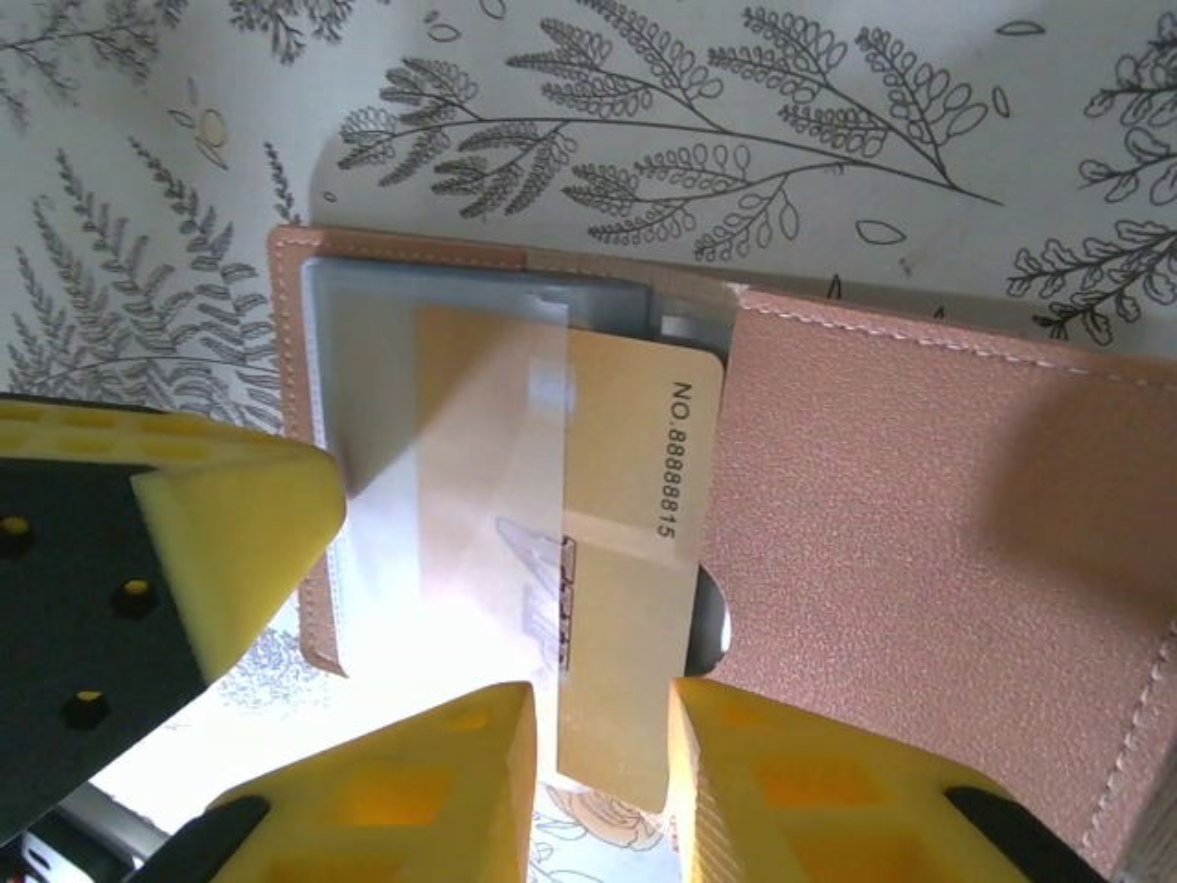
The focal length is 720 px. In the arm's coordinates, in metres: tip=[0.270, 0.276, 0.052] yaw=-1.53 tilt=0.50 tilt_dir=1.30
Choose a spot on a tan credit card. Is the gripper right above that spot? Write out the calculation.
Tan credit card: at (617, 499)
Going straight down, the gripper lands at: (673, 624)
Error right in the image: about -0.009 m
Error up in the image: about 0.020 m
Image right, in the arm's axes = (cos(yaw), sin(yaw)) = (cos(-1.53), sin(-1.53)) = (0.041, -0.999)
Image up, in the arm's axes = (-sin(yaw), cos(yaw)) = (0.999, 0.041)
Move = error right * image right + error up * image up = -0.009 * (0.041, -0.999) + 0.020 * (0.999, 0.041) = (0.020, 0.010) m
Goal = tip + move = (0.270, 0.276) + (0.020, 0.010) = (0.290, 0.286) m
Distance to move = sqrt(0.020^2 + 0.010^2) = 0.022 m
Lined up (within 0.02 m)? 0.022 >= 0.02, so no
